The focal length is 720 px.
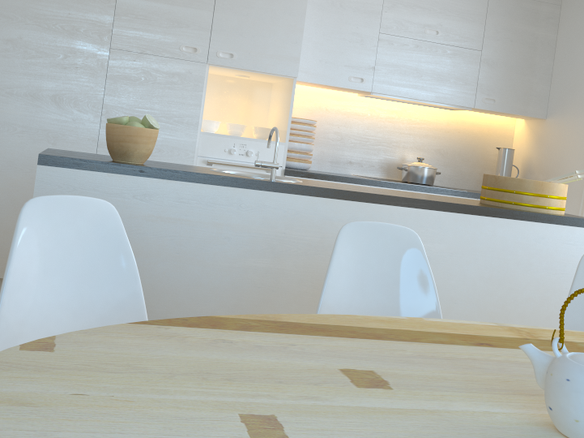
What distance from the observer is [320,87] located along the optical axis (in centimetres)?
506

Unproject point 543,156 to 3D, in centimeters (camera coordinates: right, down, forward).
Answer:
(186, -47, 537)

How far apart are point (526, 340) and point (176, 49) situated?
3.24m

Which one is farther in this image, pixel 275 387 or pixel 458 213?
pixel 458 213

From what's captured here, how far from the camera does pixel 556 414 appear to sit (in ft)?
3.50

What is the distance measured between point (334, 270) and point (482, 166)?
12.8ft

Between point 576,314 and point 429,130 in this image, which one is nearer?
point 576,314

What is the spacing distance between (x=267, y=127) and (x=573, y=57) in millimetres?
2241

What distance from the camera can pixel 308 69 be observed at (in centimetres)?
481

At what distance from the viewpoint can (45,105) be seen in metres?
4.19

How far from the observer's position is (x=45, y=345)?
1.14 m

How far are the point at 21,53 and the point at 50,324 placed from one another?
114 inches

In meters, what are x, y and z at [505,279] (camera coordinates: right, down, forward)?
(0.90, 0.25, 3.11)

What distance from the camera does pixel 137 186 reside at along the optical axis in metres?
2.64

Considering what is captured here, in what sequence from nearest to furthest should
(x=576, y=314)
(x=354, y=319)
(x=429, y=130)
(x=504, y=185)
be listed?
1. (x=354, y=319)
2. (x=576, y=314)
3. (x=504, y=185)
4. (x=429, y=130)

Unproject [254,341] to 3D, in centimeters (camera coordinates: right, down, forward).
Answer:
(-7, 22, 134)

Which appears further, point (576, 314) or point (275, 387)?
point (576, 314)

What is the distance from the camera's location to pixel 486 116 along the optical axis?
5655mm

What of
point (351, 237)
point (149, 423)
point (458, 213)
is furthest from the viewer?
point (458, 213)

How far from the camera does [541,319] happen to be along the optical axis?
3.18 m

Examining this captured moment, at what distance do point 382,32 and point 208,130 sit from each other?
140 cm

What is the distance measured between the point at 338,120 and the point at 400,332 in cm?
389

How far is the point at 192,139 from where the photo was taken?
446 cm
